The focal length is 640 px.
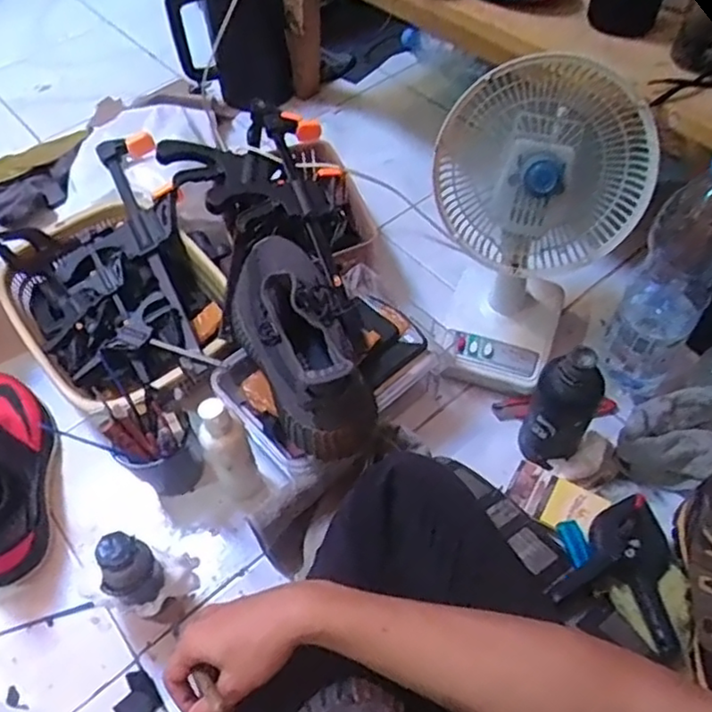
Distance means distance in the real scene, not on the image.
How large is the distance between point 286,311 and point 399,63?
0.779 meters

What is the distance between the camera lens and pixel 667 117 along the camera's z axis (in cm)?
66.8

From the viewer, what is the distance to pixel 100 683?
0.652 m

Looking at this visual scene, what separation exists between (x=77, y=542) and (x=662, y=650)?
625 millimetres

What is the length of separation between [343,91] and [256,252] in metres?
0.525

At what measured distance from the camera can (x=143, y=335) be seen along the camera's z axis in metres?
0.774

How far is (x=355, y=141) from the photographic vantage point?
1109mm

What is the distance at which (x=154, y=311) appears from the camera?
2.594 ft

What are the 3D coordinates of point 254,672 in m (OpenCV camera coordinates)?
(-0.073, 0.229, 0.466)

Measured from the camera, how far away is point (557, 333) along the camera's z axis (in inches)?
33.89

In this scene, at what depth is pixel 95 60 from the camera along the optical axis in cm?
125.7

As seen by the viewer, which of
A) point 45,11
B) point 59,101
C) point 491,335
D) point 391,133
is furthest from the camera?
point 45,11

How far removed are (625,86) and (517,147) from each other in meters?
0.116

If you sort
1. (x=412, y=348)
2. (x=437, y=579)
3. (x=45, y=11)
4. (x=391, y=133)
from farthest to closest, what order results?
(x=45, y=11), (x=391, y=133), (x=412, y=348), (x=437, y=579)

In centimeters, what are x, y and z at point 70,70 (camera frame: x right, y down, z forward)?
(-55.5, -55.7, 125.2)

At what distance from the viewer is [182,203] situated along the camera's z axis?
0.899m

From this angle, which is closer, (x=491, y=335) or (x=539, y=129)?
(x=539, y=129)

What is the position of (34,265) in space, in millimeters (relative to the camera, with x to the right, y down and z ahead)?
(-434, -122, 867)

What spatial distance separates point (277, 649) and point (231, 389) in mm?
429

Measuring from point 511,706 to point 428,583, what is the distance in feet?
0.348

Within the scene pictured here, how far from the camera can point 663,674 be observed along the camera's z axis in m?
0.432

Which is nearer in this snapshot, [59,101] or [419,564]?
[419,564]

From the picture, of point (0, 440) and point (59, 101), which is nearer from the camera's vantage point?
point (0, 440)
